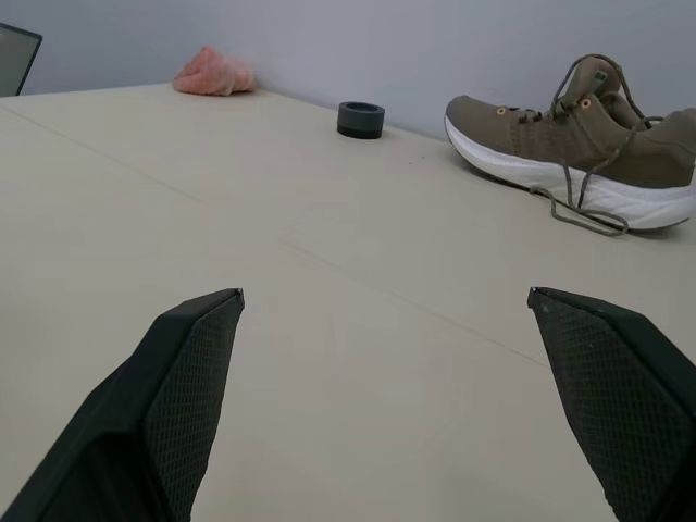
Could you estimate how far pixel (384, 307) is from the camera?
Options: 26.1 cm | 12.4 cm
26.1 cm
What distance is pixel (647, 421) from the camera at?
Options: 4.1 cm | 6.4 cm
6.4 cm
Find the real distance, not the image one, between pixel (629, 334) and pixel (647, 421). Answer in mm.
14 mm
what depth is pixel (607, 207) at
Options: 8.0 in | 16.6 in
16.6 in
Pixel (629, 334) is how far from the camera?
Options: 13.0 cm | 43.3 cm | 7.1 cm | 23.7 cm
7.1 cm
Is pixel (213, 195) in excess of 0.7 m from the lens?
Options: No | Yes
No
